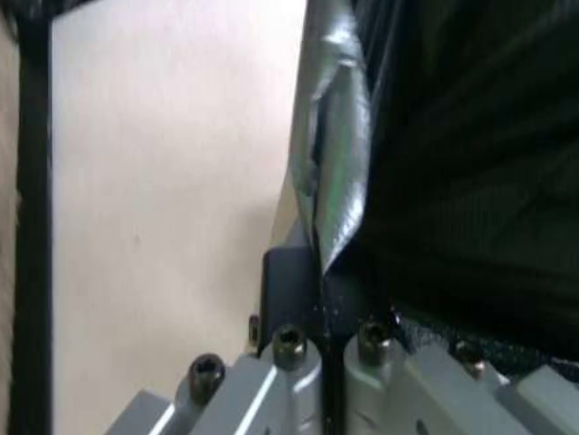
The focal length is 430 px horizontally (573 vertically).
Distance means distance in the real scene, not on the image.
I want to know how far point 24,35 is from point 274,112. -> 446 millimetres
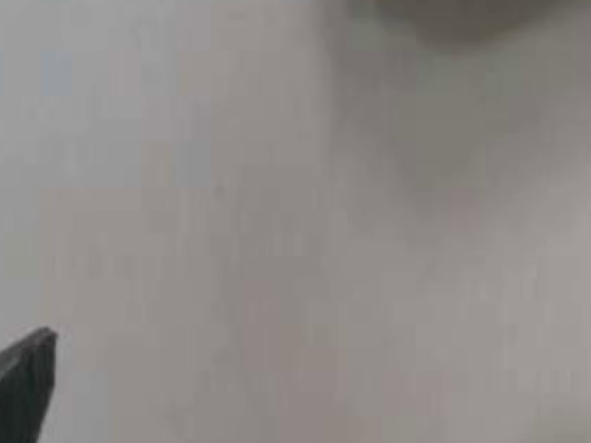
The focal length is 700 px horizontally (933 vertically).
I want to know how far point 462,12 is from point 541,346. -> 175 millimetres
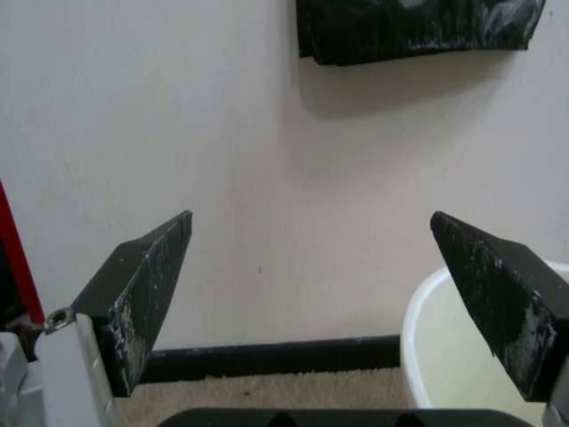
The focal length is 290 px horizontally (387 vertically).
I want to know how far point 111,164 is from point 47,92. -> 98 millimetres
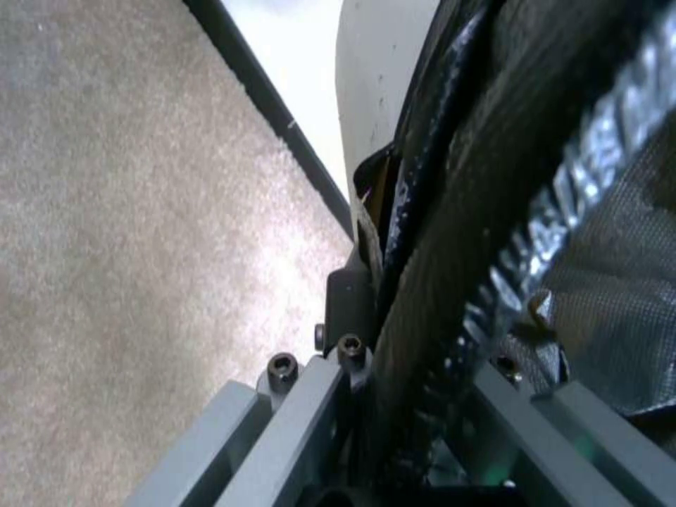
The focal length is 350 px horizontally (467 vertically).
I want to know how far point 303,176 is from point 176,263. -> 296 millimetres
